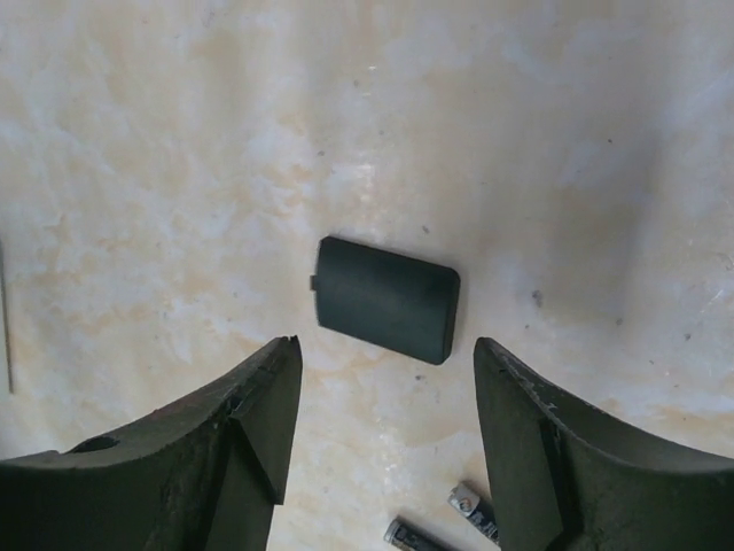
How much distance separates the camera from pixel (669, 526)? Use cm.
4.8
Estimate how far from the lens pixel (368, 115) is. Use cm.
16.9
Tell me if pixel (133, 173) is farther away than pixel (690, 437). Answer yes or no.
yes
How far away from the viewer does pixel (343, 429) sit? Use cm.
22.7
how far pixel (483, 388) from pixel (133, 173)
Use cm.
19.5
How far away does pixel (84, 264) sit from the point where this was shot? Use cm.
28.7
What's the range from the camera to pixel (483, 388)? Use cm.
12.9
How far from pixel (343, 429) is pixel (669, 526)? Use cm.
19.0
